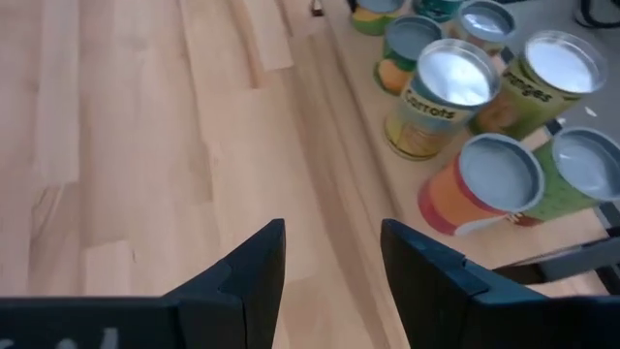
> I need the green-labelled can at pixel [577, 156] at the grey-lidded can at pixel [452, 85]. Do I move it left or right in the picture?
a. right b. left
b.
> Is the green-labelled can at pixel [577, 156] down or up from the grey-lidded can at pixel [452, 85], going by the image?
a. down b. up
a.
